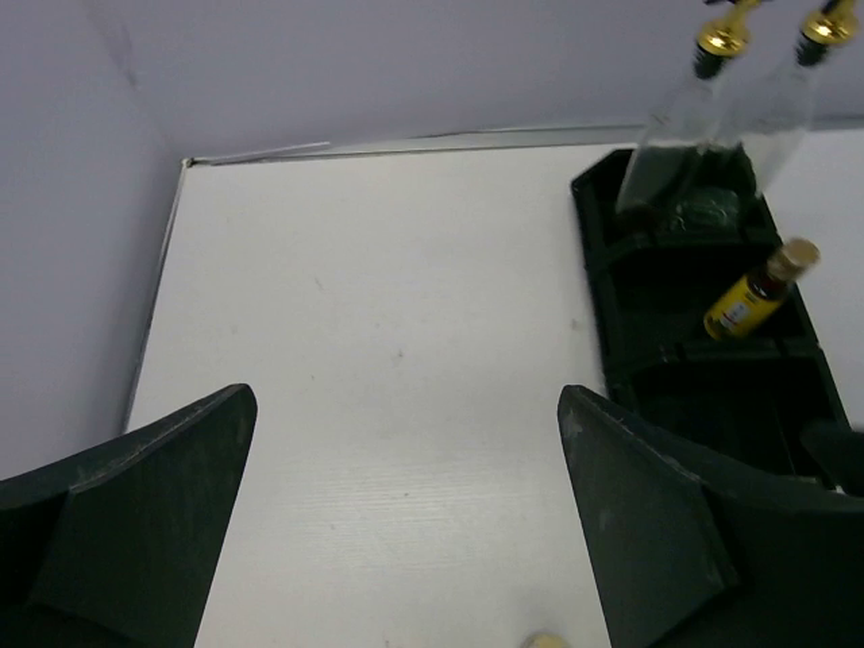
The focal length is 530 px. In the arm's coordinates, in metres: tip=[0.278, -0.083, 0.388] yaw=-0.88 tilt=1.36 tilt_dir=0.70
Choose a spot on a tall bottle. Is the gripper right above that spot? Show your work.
Tall bottle: at (682, 124)
Going straight down, the gripper lands at: (438, 540)
Gap right in the picture: about 0.210 m
Gap up in the picture: about 0.298 m
Picture right, in the arm's axes = (cos(yaw), sin(yaw)) = (cos(-0.88), sin(-0.88)) = (0.637, -0.771)
Picture up, in the arm's axes = (-sin(yaw), cos(yaw)) = (0.771, 0.637)
Move = gap right * picture right + gap up * picture up = 0.210 * (0.637, -0.771) + 0.298 * (0.771, 0.637) = (0.364, 0.028) m
Goal = tip + move = (0.278, -0.083) + (0.364, 0.028) = (0.642, -0.055) m
Length of the move = sqrt(0.364^2 + 0.028^2) = 0.365 m
Lined up (within 0.02 m)? 0.365 >= 0.02, so no
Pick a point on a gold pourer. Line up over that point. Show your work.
Gold pourer: at (724, 37)
Going straight down, the gripper lands at: (438, 540)
Gap right in the picture: about 0.215 m
Gap up in the picture: about 0.307 m
Picture right, in the arm's axes = (cos(yaw), sin(yaw)) = (cos(-0.88), sin(-0.88)) = (0.637, -0.771)
Picture up, in the arm's axes = (-sin(yaw), cos(yaw)) = (0.771, 0.637)
Move = gap right * picture right + gap up * picture up = 0.215 * (0.637, -0.771) + 0.307 * (0.771, 0.637) = (0.374, 0.030) m
Goal = tip + move = (0.278, -0.083) + (0.374, 0.030) = (0.652, -0.053) m
Length of the move = sqrt(0.374^2 + 0.030^2) = 0.375 m
Lined up to begin with (within 0.02 m)? 0.375 >= 0.02, so no
